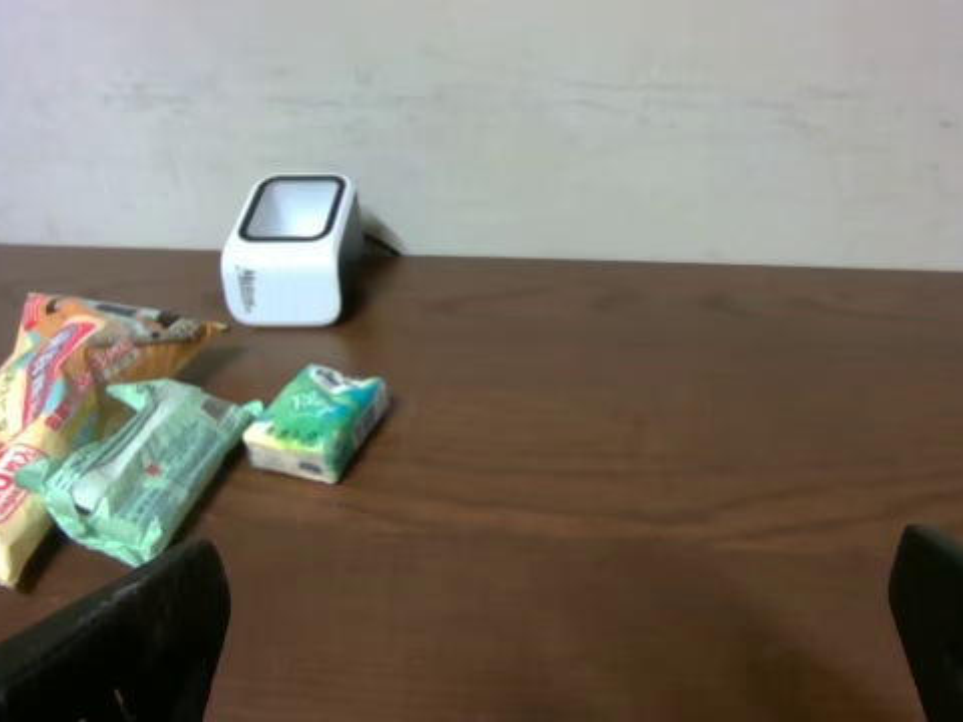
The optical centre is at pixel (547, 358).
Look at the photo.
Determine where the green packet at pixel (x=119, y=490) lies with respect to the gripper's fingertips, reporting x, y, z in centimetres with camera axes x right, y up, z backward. (-19.9, -2.7, -20.5)
